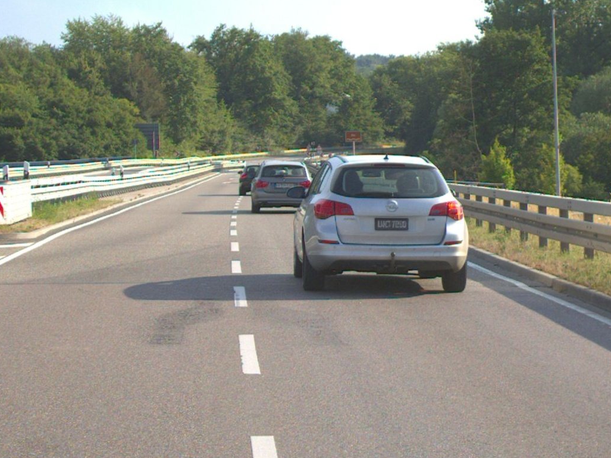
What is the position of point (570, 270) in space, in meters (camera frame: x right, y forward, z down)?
(3.22, 24.74, 0.50)

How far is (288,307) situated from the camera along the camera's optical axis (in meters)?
20.2

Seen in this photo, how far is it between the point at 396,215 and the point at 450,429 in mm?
9277

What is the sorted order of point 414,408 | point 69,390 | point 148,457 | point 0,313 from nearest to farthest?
point 148,457, point 414,408, point 69,390, point 0,313

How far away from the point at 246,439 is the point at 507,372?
160 inches

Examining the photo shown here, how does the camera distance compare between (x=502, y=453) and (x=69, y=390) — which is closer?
(x=502, y=453)

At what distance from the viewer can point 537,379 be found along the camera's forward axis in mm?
13927

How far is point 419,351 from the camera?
1583 cm

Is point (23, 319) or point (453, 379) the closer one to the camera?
point (453, 379)

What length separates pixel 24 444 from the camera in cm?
1072

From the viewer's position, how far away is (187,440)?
429 inches

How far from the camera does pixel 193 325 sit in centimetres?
1805

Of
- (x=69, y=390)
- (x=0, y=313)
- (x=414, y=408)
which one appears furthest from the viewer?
(x=0, y=313)

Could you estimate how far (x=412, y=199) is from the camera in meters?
20.7

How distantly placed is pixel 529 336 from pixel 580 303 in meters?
3.76

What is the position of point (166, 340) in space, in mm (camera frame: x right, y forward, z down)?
(-1133, 16703, 903)

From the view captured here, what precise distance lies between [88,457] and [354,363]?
506 centimetres

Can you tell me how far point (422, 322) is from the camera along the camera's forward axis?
18.6 meters

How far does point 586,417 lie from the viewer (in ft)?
38.8

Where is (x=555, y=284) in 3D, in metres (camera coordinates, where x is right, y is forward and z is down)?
(2.93, 23.91, 0.65)

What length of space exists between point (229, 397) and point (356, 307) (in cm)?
725

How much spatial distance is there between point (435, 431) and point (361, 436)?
46 cm

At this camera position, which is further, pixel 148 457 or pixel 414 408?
pixel 414 408
